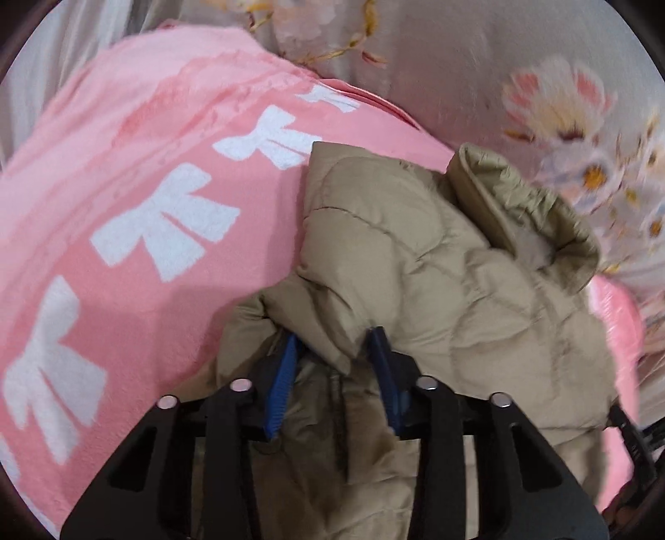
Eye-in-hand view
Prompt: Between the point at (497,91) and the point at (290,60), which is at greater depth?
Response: the point at (290,60)

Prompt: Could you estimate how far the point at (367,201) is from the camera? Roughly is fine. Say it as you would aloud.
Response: fifteen centimetres

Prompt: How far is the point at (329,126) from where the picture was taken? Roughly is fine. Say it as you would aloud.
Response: twenty-eight centimetres

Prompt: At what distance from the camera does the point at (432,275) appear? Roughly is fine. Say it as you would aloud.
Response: fourteen centimetres

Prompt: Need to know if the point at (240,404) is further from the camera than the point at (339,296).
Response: no

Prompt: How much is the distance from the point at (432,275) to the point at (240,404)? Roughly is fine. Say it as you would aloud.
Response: twelve centimetres

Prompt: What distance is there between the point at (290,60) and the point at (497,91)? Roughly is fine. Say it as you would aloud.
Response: thirty-six centimetres

